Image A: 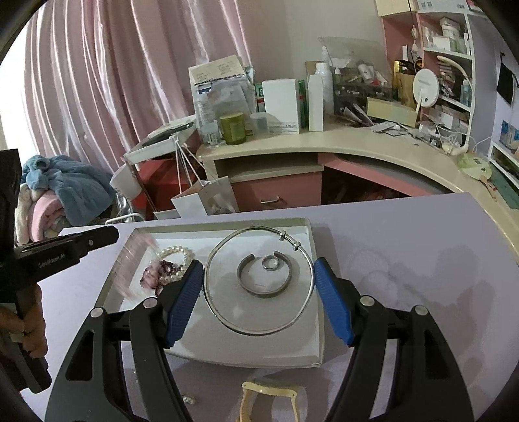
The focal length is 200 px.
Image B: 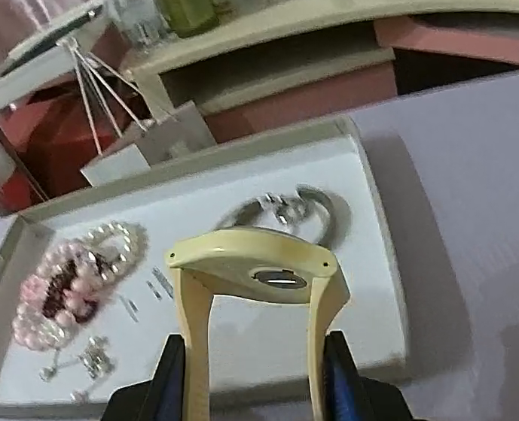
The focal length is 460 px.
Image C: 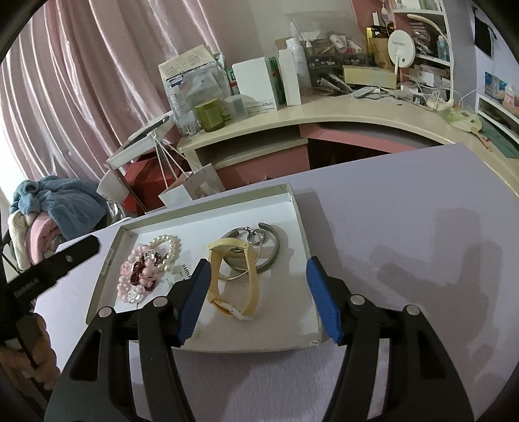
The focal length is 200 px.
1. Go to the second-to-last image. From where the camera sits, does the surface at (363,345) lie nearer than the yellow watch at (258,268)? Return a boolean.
False
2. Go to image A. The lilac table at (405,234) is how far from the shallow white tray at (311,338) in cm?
A string stretched from the shallow white tray at (311,338) to the lilac table at (405,234) would measure 20.4 cm.
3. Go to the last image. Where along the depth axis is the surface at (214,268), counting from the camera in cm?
The surface at (214,268) lies at roughly 19.1 cm from the camera.
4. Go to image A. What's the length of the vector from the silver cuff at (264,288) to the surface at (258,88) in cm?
The Euclidean distance from the silver cuff at (264,288) to the surface at (258,88) measures 61.6 cm.
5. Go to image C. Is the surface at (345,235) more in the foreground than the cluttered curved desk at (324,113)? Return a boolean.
True
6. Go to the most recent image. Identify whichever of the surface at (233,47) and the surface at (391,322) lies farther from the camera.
Ranking the surface at (233,47) and the surface at (391,322) by depth, the farther comes out as the surface at (233,47).
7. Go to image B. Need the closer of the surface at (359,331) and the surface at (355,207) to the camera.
Looking at the surface at (359,331) and the surface at (355,207), what sits nearer the lens is the surface at (359,331).
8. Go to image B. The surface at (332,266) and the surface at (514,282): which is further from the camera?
Comparing the surface at (514,282) and the surface at (332,266), the more distant object is the surface at (514,282).
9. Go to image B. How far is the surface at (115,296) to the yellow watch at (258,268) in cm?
The surface at (115,296) and the yellow watch at (258,268) sit about 20.9 cm from each other.
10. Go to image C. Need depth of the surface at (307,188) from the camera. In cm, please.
Seen from the camera, the surface at (307,188) lies at a depth of 27.4 cm.
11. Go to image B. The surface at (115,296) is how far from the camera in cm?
Relative to the camera, the surface at (115,296) sits at a depth of 29.6 cm.
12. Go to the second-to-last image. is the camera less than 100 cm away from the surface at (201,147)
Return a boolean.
True
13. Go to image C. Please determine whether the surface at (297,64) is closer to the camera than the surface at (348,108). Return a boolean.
False
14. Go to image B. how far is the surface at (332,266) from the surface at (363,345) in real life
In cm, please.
The real-world distance between the surface at (363,345) and the surface at (332,266) is approximately 12.1 cm.
